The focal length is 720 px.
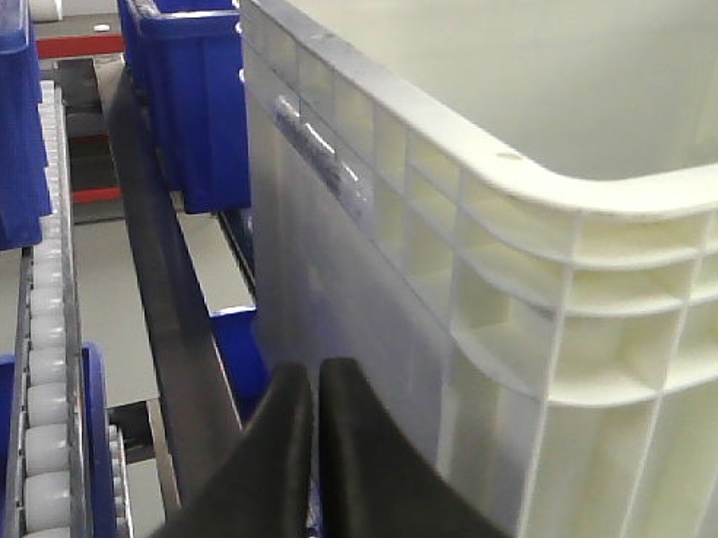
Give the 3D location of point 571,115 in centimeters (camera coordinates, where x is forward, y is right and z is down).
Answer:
(46.3, 13.4, -9.7)

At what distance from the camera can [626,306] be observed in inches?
6.05

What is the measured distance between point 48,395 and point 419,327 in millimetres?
294

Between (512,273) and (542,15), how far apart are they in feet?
1.01

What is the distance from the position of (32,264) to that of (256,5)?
0.33 meters

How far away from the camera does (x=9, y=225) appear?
521 mm

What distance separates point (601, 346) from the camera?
0.16 metres

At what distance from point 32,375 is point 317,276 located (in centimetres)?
22.6

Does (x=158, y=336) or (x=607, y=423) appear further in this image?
(x=158, y=336)

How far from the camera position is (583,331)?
15.9 centimetres

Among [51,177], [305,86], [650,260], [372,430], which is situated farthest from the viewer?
[51,177]

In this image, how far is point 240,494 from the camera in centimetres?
7.9

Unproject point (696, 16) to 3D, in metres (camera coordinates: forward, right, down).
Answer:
(0.466, 0.213, -0.160)

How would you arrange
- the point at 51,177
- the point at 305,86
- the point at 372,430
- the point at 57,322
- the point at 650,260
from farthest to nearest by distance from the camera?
the point at 51,177 > the point at 57,322 > the point at 305,86 > the point at 650,260 > the point at 372,430

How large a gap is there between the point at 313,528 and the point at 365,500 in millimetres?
222

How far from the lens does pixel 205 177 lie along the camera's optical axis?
0.58 metres

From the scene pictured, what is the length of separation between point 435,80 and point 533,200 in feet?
0.94

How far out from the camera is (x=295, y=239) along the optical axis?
13.21 inches

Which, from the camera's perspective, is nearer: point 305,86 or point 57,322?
point 305,86

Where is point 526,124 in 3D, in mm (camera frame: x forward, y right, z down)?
(453, 104, -90)

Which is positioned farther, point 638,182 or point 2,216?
point 2,216

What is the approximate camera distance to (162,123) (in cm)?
57.5

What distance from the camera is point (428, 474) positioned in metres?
0.09
